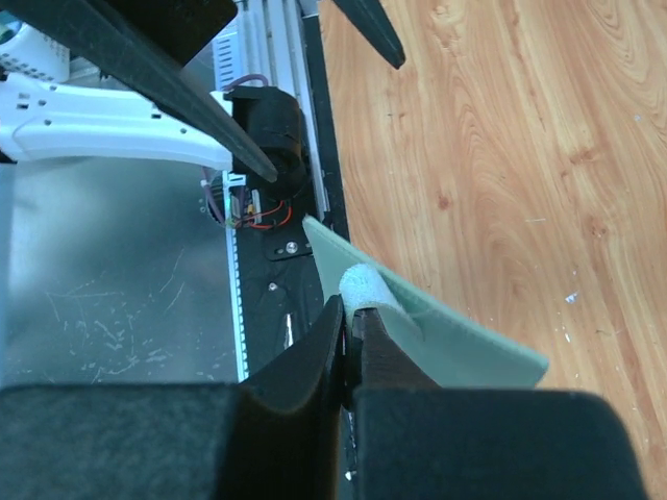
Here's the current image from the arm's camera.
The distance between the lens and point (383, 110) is 567 mm.
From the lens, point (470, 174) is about 516 mm away.
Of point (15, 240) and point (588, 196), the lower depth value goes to point (588, 196).
